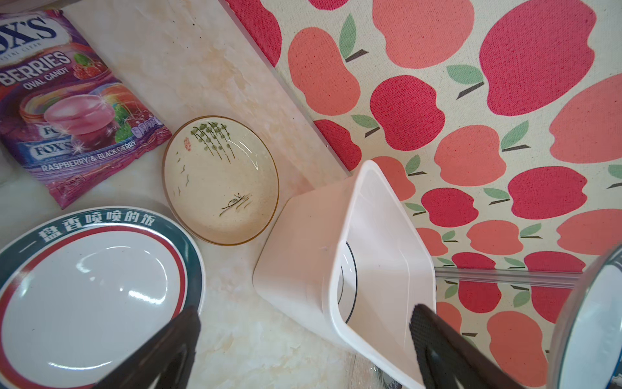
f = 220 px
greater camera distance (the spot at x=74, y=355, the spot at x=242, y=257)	the spot at x=242, y=257
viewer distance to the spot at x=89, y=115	21.6cm
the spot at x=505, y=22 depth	33.7cm
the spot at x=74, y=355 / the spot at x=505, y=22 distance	66.4cm
